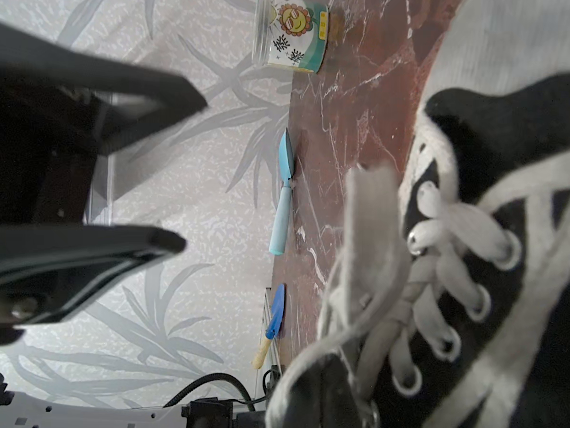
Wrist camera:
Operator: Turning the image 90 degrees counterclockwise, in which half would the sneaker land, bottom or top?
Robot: top
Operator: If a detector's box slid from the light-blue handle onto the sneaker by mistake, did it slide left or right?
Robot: right
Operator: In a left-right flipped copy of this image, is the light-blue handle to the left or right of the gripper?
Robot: right
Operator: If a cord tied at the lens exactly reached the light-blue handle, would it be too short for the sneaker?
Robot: no
